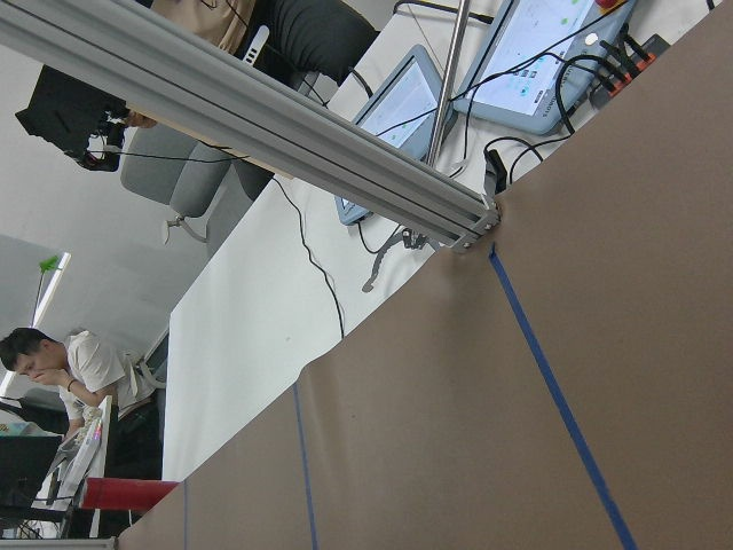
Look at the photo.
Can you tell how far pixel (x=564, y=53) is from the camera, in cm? Approx. 67.7 centimetres.
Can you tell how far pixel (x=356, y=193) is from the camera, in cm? Approx. 51.1 centimetres.
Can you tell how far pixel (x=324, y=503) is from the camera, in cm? Approx. 69.1 centimetres.
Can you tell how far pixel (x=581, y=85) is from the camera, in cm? Approx. 64.0 centimetres.
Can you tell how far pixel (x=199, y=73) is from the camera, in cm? Approx. 39.4 centimetres.
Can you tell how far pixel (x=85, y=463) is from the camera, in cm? Approx. 197.0 centimetres.
